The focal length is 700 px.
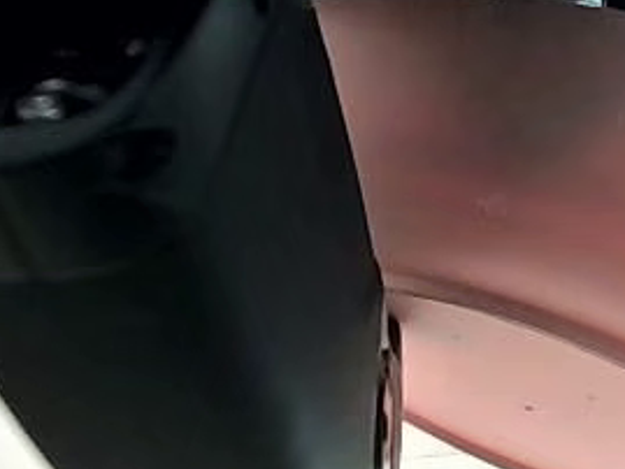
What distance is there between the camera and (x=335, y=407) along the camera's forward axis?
7.3 centimetres

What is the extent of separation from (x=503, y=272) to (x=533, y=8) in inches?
1.45

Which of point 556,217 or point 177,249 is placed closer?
point 177,249

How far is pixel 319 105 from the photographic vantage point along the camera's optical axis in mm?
65

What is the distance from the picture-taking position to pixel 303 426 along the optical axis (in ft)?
0.221

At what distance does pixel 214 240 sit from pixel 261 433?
0.80 inches

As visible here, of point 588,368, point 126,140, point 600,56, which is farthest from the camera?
point 588,368

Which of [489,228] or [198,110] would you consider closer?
[198,110]

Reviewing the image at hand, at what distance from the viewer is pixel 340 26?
10.4 centimetres

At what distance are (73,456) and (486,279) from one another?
52 mm

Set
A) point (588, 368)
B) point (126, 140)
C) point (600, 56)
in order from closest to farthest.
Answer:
point (126, 140), point (600, 56), point (588, 368)

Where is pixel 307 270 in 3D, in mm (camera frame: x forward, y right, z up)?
(65, 0, -3)

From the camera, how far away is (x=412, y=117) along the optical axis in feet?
0.320

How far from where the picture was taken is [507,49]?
0.091 metres

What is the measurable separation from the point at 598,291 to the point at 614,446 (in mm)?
106

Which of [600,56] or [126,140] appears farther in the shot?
[600,56]

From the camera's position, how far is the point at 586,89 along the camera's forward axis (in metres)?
0.085

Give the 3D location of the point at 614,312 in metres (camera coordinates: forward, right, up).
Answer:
(0.091, 0.041, -0.011)

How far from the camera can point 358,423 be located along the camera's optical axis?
80 millimetres

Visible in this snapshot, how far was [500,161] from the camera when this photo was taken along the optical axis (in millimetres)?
92

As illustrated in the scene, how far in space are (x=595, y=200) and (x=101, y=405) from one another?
6.1 centimetres

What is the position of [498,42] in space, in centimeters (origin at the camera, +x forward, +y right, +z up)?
(9.2, 2.5, 2.6)
